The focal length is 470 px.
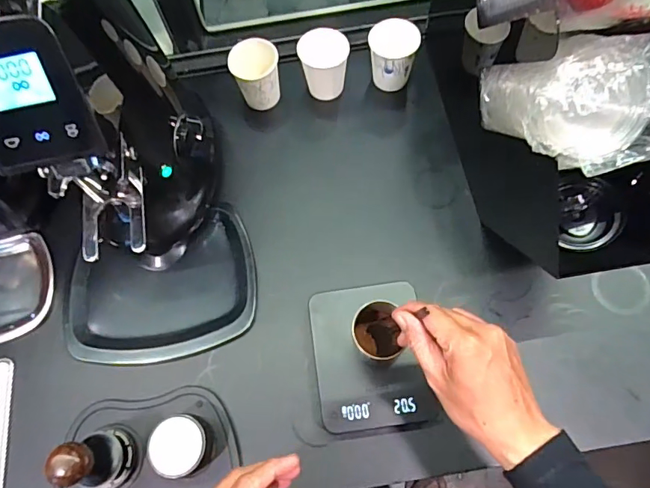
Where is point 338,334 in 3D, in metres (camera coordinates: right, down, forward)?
(0.016, 0.105, 0.543)

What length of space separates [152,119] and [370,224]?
11.75 inches

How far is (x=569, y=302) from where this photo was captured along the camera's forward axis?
56.7 cm

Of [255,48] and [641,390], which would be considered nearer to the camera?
[641,390]

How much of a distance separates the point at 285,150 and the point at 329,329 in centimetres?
27.3

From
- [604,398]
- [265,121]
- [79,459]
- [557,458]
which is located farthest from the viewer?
[265,121]

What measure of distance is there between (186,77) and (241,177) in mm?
213

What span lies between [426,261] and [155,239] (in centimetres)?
36.4

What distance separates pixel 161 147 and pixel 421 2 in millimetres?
431

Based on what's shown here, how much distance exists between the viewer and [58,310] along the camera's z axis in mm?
601

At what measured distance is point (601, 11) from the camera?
0.367 m

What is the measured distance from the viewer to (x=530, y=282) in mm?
574

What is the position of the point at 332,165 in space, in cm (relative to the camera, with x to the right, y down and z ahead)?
(1.0, -11.0, 65.5)

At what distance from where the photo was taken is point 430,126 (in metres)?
0.667

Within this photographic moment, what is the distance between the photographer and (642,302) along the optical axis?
56.4cm

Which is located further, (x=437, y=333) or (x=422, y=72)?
(x=422, y=72)

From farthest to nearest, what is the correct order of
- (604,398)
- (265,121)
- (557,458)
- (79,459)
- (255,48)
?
(265,121) → (255,48) → (604,398) → (79,459) → (557,458)

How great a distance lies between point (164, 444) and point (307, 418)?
0.157 m

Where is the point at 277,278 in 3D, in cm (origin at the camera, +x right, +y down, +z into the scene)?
(-6.2, 4.5, 60.3)

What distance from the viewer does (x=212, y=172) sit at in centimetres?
62.5

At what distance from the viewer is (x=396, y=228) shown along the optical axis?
0.617 meters

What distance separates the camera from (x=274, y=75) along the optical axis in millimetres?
658

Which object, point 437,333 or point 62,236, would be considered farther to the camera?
point 62,236
